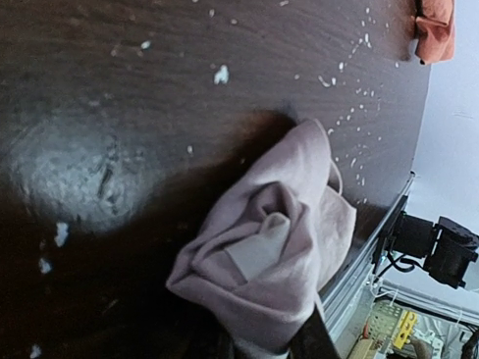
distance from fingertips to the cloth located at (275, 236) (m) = 0.04
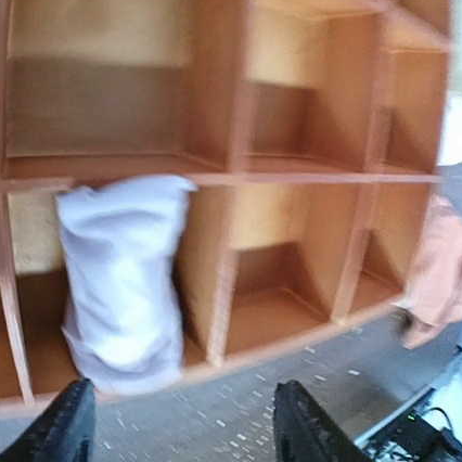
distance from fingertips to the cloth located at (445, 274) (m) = 0.33
